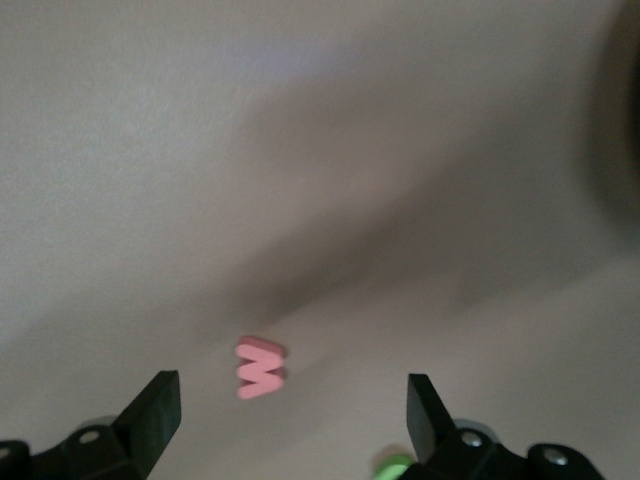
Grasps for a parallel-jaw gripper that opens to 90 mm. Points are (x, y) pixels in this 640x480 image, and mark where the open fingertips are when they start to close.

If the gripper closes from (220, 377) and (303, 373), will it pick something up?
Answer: Yes

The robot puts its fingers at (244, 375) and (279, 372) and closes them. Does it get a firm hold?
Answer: No

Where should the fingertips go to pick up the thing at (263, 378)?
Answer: [[196, 361], [326, 357]]

